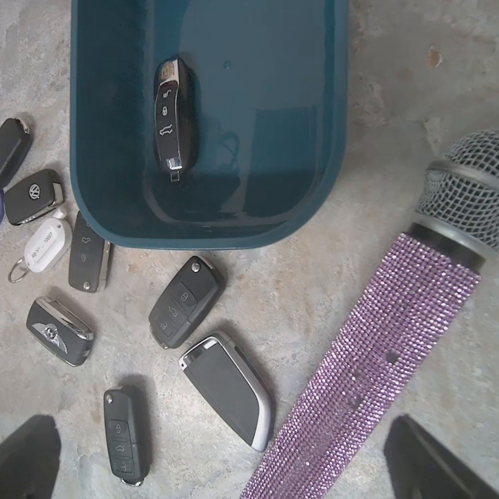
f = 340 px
### Suppose the silver-trimmed fob at (175,120) is dragged straight away from the purple rhinestone microphone at (378,335). Which way does it move in the camera's view, right or left?
left

### Panning a tight window horizontally from the silver-trimmed fob at (175,120) toward the purple rhinestone microphone at (378,335): is that a pan to the left or right?
right

### Once the picture is rotated 180 degrees, which would have the smaller top-origin y pixel value, the silver-trimmed fob at (175,120) or the purple rhinestone microphone at (378,335)?
the purple rhinestone microphone

